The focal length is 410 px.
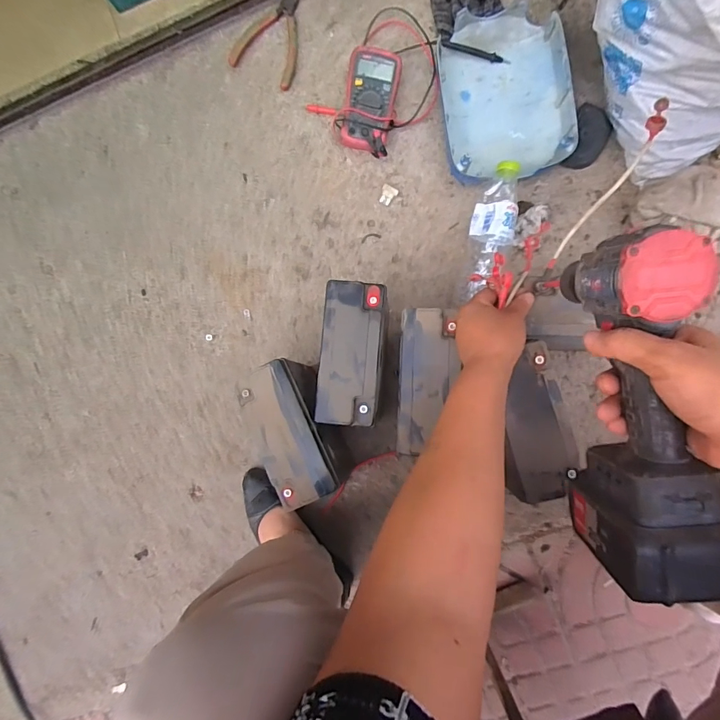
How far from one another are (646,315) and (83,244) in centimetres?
80.1

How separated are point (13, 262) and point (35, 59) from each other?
361 millimetres

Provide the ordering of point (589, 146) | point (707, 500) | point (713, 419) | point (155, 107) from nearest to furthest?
point (713, 419)
point (707, 500)
point (589, 146)
point (155, 107)

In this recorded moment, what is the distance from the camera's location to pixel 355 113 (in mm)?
614

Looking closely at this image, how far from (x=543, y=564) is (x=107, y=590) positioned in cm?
71.8

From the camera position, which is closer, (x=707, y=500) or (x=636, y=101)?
(x=707, y=500)

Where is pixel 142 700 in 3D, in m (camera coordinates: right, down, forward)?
(-0.111, 0.174, 0.209)

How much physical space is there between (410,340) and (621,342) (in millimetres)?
239

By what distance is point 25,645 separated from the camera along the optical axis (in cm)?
72.5

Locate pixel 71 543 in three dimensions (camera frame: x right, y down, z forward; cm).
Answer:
(-52.0, 33.1, 73.5)

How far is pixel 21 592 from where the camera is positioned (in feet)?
2.428

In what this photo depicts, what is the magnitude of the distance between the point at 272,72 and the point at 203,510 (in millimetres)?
730

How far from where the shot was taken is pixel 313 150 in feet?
2.180

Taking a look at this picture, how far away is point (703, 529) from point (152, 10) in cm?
98.9

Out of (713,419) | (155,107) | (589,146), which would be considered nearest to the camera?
(713,419)

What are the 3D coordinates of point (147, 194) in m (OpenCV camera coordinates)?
(-0.356, -0.277, 0.683)

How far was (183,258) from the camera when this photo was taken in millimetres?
694

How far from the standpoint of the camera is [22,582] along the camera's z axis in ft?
2.432

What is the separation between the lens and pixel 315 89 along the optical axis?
0.659 metres

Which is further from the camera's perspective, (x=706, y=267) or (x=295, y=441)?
(x=295, y=441)

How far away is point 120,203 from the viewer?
69.4cm

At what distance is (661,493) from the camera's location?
263 mm
